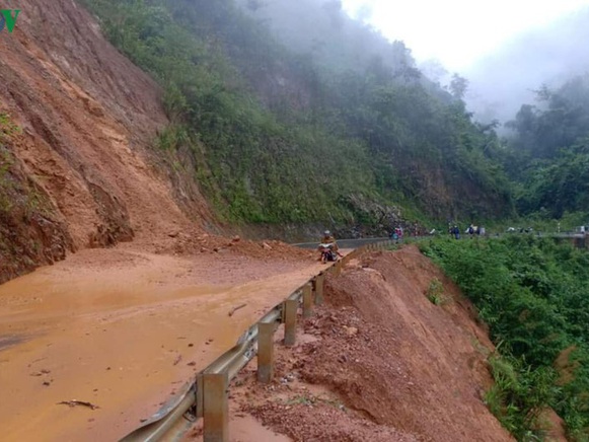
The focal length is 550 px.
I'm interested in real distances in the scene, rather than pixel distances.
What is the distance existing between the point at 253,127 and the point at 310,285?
28778 millimetres

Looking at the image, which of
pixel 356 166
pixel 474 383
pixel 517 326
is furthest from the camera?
pixel 356 166

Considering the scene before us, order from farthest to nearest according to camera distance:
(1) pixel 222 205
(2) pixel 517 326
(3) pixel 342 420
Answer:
(1) pixel 222 205 → (2) pixel 517 326 → (3) pixel 342 420

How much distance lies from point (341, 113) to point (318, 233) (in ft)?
64.2

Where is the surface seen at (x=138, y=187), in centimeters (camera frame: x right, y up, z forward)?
(-566, 123, 1981)

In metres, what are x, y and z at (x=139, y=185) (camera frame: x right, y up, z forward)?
(-5.67, 1.32, 19.98)

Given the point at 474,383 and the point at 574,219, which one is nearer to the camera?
the point at 474,383

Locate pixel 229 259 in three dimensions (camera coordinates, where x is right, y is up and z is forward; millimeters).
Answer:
(-2085, -1221, 17561)

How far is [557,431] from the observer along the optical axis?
12.9 m

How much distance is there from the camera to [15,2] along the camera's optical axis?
21957mm

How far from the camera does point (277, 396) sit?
17.3ft

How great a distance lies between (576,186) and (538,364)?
56988 mm

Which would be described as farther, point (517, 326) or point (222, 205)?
point (222, 205)

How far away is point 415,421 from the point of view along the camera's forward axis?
6.35 metres

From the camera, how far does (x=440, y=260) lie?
23147 millimetres

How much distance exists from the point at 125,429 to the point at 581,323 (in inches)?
906

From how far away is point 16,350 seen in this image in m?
7.04

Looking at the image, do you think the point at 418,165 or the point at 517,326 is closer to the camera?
the point at 517,326

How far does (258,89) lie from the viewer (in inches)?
1823

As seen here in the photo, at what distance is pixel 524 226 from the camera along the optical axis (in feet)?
182

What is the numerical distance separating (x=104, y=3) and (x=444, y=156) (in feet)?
120

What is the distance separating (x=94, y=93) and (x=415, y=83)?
49454 mm

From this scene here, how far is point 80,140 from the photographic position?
18821 mm
